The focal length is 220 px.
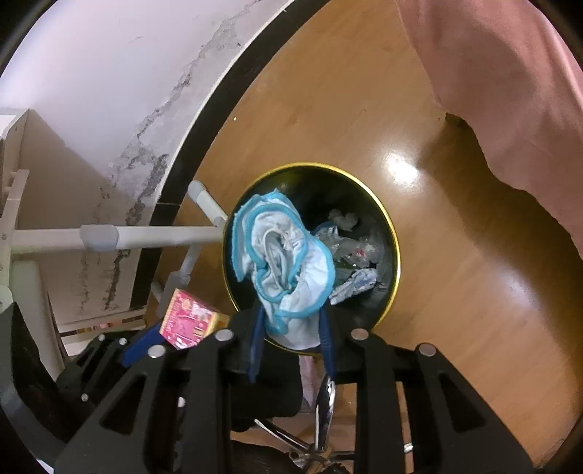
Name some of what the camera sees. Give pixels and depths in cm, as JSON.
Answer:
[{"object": "round black gold-rimmed trash bin", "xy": [395, 263], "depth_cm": 23.4}]

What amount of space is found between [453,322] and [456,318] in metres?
0.01

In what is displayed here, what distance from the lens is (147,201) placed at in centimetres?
70.9

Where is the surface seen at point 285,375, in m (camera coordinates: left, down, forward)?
(0.015, 0.310, 0.443)

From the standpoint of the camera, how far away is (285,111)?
584 mm

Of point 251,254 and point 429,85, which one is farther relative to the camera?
point 429,85

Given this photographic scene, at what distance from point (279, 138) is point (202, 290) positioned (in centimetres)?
59.0

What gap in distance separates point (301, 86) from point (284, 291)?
2.164 feet

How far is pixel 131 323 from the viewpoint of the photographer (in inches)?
40.24

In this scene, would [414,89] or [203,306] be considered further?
[414,89]

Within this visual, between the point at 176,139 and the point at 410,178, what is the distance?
719 millimetres

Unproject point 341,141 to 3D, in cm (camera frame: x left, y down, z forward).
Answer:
(-12.3, -24.7, 51.5)

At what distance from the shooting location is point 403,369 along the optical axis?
0.211ft

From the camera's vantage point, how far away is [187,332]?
0.467ft

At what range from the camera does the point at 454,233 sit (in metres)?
0.40

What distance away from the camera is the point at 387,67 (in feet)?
1.39

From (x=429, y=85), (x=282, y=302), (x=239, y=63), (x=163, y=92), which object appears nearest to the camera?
(x=282, y=302)

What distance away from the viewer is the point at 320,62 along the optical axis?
514mm
